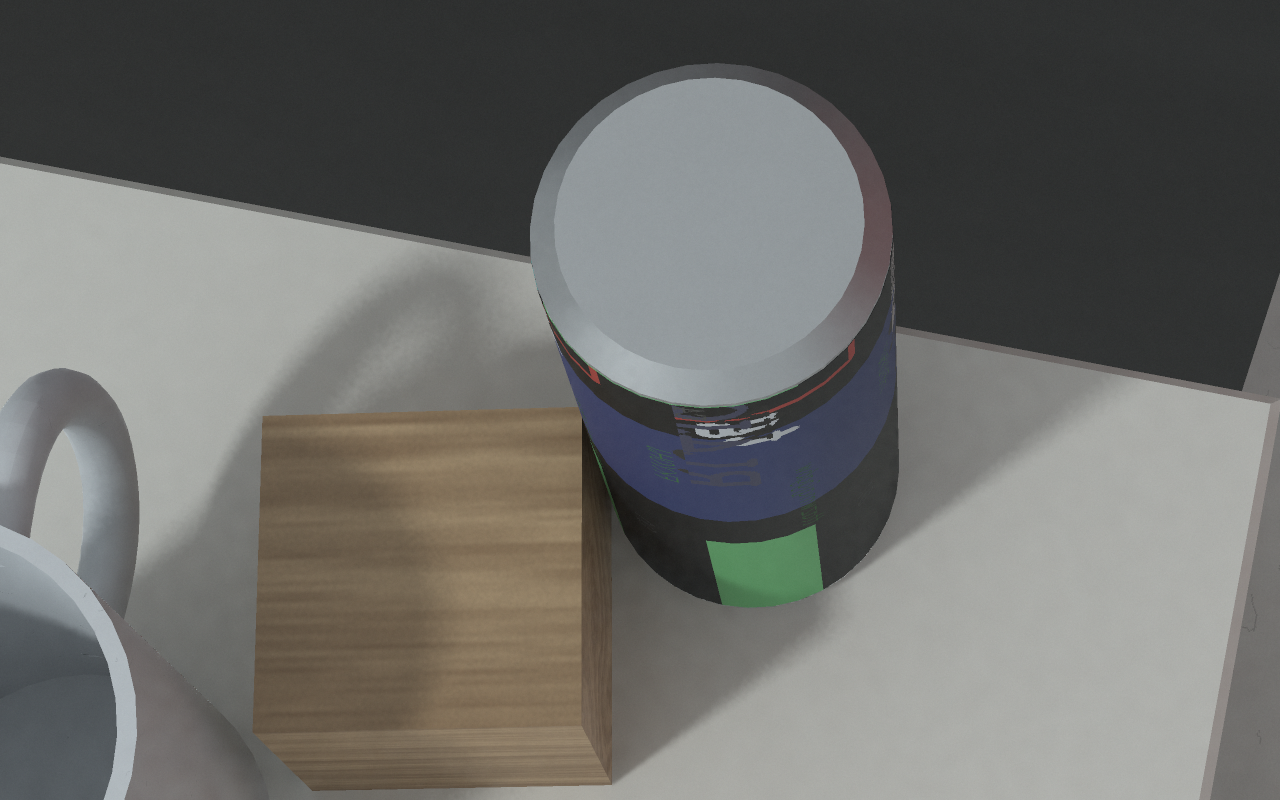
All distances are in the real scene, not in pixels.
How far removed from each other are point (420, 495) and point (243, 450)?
73mm

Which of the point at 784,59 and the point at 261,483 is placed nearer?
the point at 261,483

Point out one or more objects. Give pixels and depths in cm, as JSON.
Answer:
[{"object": "cube", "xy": [434, 600], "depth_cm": 53.3}]

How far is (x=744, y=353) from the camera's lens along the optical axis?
0.458m

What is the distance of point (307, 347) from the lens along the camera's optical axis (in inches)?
23.87

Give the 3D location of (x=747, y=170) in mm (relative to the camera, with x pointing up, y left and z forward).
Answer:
(33, -16, 466)

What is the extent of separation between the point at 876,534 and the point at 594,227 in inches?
5.17

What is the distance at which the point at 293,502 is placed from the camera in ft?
1.772

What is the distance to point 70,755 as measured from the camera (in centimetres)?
58.3

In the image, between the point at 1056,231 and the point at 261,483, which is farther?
the point at 1056,231

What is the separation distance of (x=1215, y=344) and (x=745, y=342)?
57.4 centimetres

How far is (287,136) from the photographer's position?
1.018 meters

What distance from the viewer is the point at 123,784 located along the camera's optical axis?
18.68 inches

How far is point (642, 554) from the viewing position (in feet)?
1.898

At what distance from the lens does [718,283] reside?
46.1 cm

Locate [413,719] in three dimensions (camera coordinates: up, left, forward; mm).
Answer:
(-52, 37, 528)

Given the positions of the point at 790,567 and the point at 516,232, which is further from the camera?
the point at 516,232

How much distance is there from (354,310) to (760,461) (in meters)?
0.141
